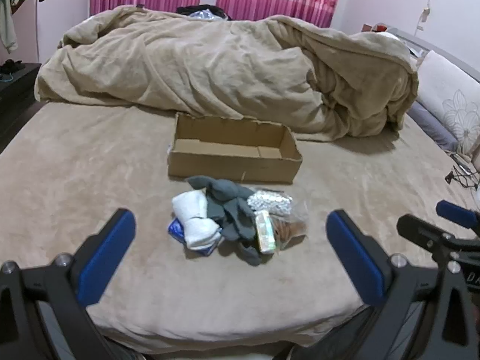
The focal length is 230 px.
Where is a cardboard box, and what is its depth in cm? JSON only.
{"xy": [246, 149], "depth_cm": 53.0}
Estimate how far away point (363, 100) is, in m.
0.567
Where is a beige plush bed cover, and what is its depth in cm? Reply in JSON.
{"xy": [78, 163], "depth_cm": 39.5}
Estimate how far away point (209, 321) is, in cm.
24.9
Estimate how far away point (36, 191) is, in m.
0.313
